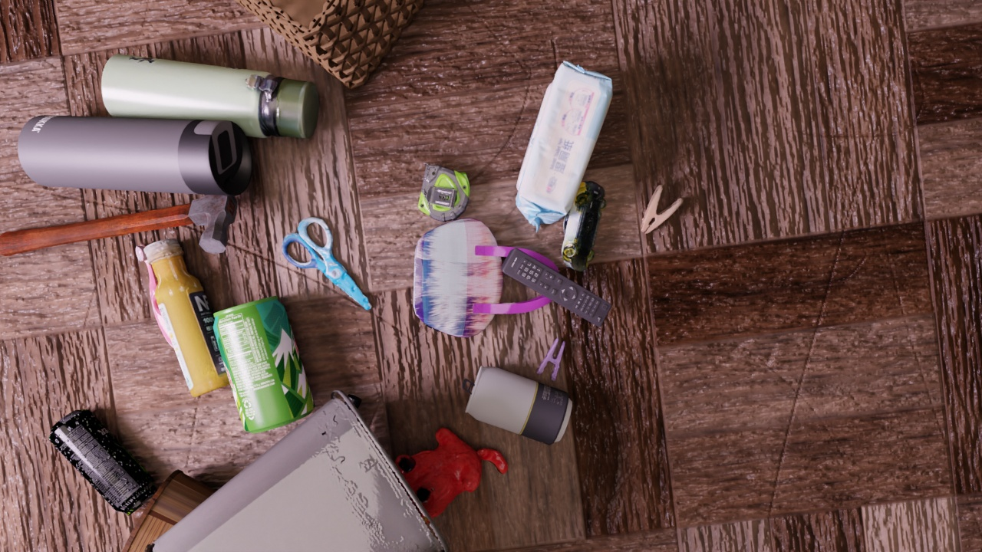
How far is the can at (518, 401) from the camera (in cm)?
82.3
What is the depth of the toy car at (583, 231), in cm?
82.3
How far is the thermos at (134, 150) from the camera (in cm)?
79.4
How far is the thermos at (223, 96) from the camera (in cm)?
81.0
